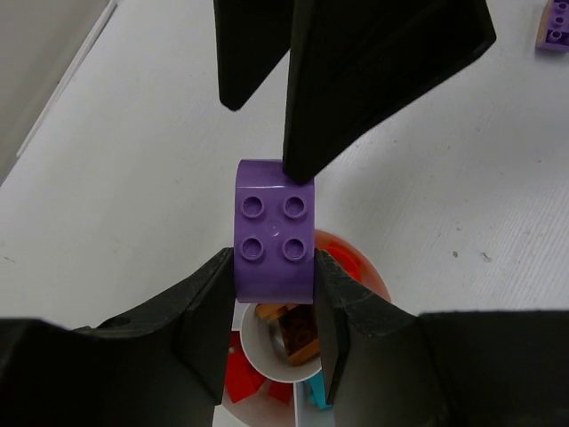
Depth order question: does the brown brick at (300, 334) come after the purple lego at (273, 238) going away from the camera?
yes
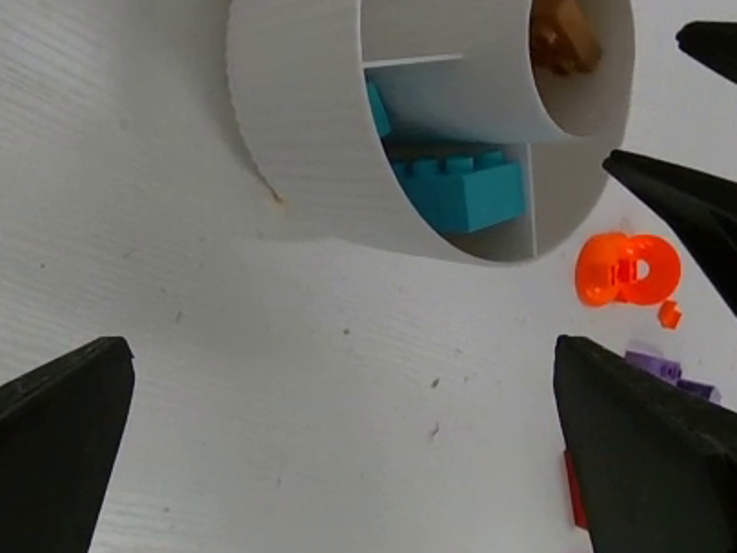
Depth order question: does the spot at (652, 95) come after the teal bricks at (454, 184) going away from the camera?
yes
